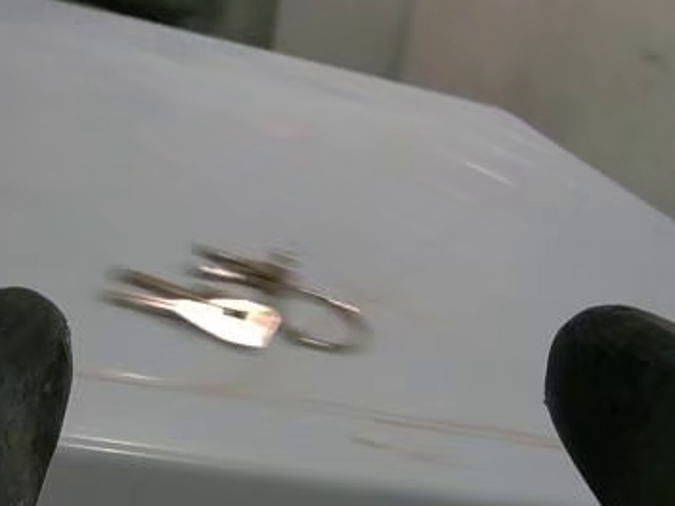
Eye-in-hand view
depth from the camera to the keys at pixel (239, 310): 30.4 centimetres
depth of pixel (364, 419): 26.0 centimetres
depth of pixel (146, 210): 37.8 centimetres
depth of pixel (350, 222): 45.9 centimetres
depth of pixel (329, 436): 24.3 centimetres
